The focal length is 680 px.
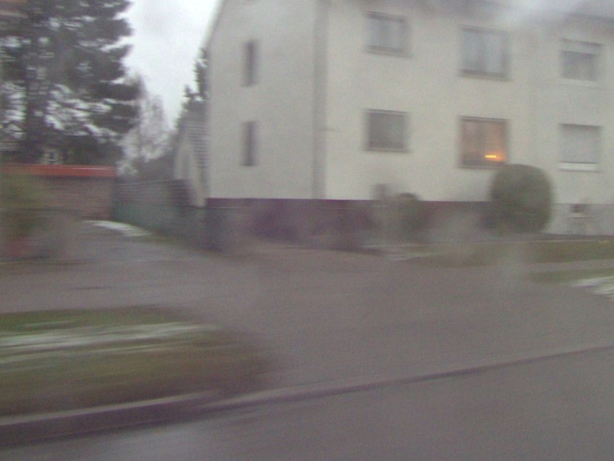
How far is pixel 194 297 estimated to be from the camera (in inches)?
367

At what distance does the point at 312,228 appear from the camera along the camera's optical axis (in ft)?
63.2

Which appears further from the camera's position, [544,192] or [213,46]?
[213,46]

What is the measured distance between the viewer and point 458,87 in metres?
21.3

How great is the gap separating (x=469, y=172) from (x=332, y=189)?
4.94 m

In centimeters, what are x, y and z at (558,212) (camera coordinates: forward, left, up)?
(2324, -844, 59)

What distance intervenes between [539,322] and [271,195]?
1420 centimetres

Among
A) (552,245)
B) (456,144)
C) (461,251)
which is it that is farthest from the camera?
(456,144)

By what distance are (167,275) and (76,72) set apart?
27443 mm

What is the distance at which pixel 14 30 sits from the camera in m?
34.9

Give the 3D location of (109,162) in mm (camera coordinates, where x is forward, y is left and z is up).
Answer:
(32523, 9521, 3140)

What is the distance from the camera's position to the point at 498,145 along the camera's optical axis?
22.4m

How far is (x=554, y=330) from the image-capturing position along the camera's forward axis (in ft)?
26.0

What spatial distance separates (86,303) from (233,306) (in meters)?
1.83

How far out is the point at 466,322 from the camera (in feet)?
27.3

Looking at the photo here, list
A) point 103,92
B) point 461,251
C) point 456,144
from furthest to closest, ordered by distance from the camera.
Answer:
1. point 103,92
2. point 456,144
3. point 461,251

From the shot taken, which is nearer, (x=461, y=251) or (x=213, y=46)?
(x=461, y=251)

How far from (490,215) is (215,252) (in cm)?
939

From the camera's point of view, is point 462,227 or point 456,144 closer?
point 462,227

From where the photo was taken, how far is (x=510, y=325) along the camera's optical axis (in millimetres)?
8017

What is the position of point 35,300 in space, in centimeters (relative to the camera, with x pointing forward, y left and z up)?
(875, 350, -86)

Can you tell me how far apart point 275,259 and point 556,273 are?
17.6ft

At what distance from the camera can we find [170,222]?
20803mm
